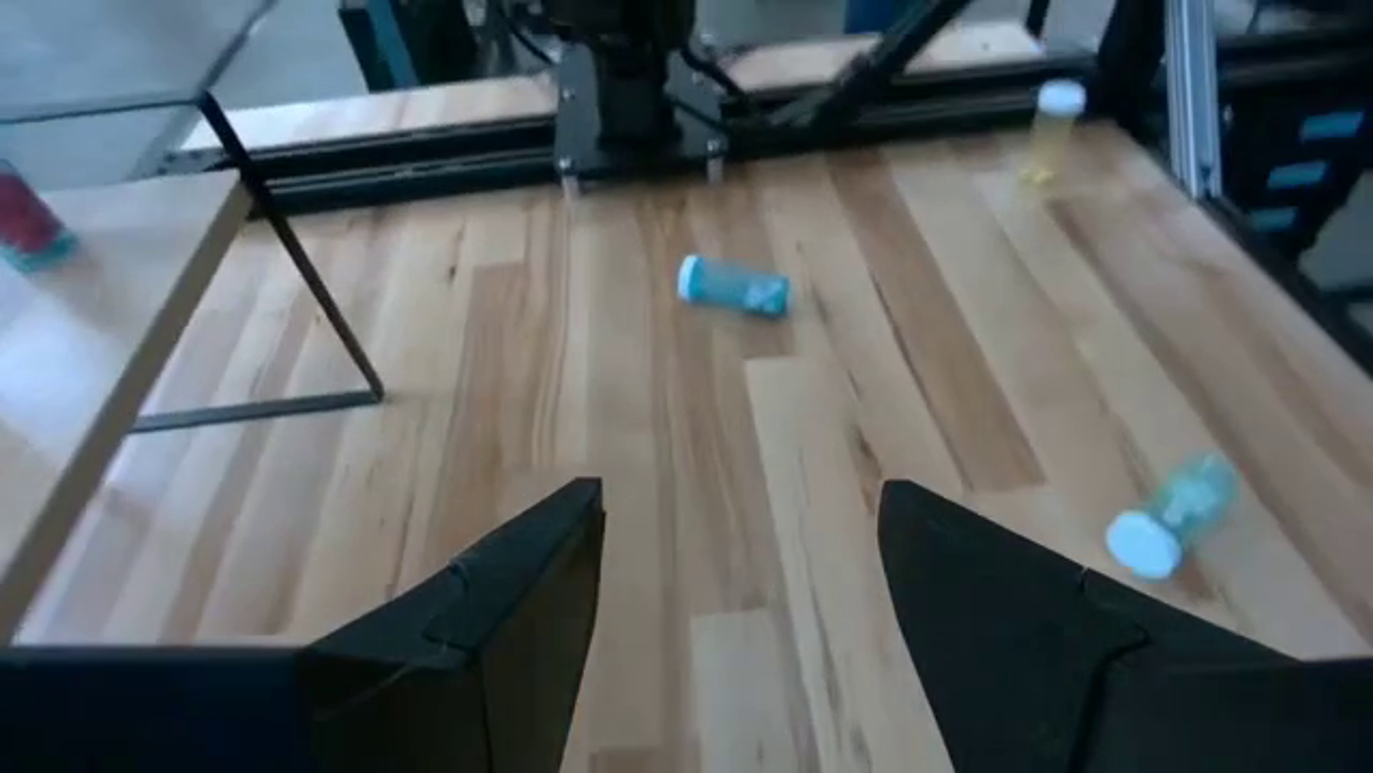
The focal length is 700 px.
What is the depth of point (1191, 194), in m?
0.46
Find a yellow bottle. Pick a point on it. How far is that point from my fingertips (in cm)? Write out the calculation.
Where the fingertips would meet: at (755, 513), depth ≈ 11.0 cm
Yellow bottle: at (1060, 93), depth ≈ 43.9 cm
Forward = object depth − fingertip depth = 43.9 − 11.0 = 32.9 cm
Right of the fingertips ≈ 22.6 cm
Down from the fingertips ≈ -20.9 cm
Distance = √(forward² + right² + down²) = √(32.9² + 22.6² + (-20.9)²) = 45.1 cm
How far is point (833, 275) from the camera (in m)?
0.43
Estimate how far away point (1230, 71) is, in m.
0.51
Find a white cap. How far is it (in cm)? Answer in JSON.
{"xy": [1142, 544], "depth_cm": 28.6}
